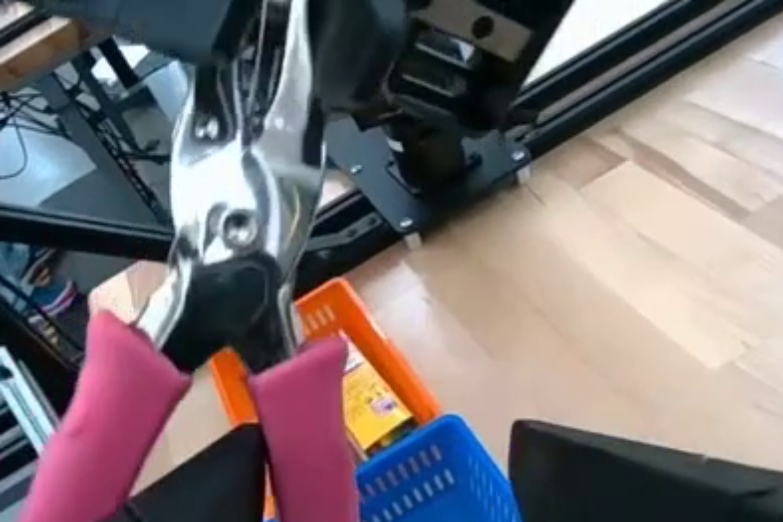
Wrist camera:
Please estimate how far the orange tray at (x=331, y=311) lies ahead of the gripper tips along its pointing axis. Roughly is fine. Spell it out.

thirty-four centimetres

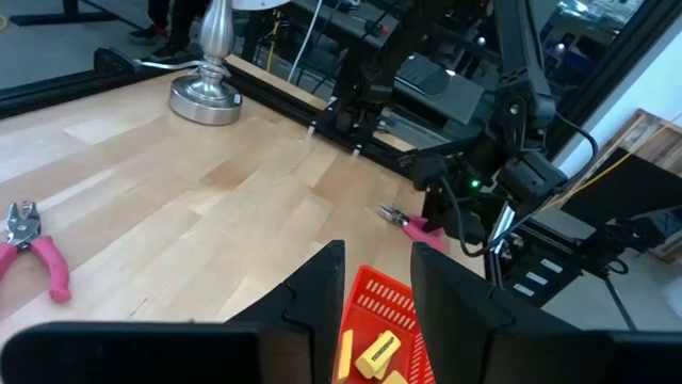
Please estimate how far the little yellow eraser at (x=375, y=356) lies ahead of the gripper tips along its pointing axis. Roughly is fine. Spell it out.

nineteen centimetres

